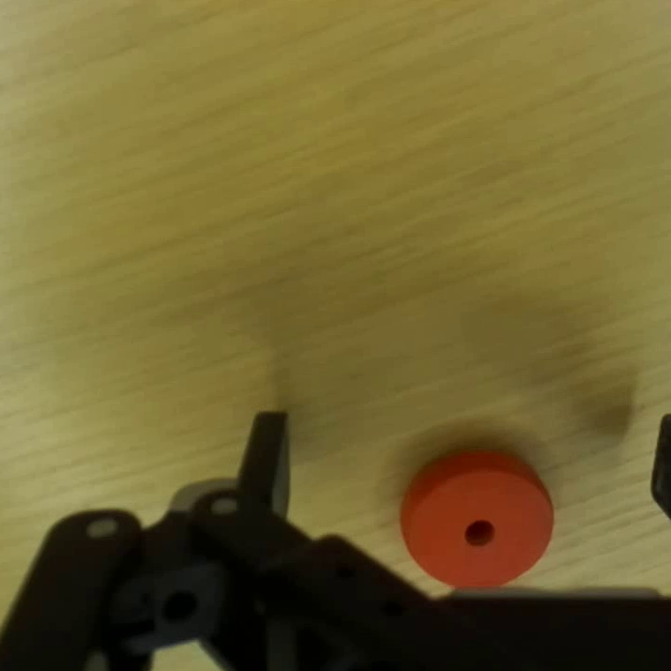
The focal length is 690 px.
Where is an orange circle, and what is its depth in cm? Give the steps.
Position in the image: (477, 510)
Edge pixels: (401, 518), (553, 518)
Size in pixels = 553 - 401 = 152 px
Physical size ~ 3.6 cm
Distance from the camera = focal length * physical size / size in pixels = 690 * 3.6 / 152 = 16.3 cm
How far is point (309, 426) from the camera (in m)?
0.164
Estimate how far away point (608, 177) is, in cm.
14.6
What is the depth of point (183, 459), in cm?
16.7
